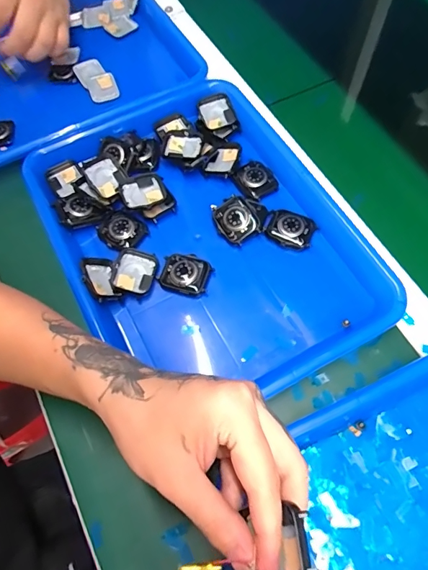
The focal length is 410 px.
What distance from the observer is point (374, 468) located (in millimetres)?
311

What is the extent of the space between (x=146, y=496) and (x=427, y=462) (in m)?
0.212

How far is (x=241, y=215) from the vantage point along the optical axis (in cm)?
39.5

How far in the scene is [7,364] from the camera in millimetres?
304

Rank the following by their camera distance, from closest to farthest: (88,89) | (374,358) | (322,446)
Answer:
(322,446) < (374,358) < (88,89)

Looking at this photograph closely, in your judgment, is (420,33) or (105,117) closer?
(105,117)

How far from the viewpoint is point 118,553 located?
0.300m

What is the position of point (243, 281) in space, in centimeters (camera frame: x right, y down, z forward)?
(2.7, -0.4, 38.6)

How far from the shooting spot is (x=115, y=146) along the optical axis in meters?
0.425

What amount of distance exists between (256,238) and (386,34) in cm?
66.0

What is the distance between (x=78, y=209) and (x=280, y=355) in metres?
0.237

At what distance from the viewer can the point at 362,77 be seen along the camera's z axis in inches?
34.72

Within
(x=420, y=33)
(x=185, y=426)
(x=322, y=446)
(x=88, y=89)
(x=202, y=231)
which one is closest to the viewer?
(x=185, y=426)

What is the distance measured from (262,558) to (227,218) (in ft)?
0.912

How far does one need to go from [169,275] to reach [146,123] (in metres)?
0.188

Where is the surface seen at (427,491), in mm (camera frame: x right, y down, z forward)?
(156, 151, 302)

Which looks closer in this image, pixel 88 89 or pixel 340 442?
pixel 340 442

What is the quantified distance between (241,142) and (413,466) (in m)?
0.346

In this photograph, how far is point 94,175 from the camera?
0.420 metres

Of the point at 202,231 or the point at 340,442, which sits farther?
the point at 202,231

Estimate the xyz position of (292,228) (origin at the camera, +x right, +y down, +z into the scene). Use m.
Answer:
(0.075, -0.054, 0.393)

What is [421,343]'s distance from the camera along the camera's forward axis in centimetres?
35.9

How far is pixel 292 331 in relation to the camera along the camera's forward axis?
0.363m
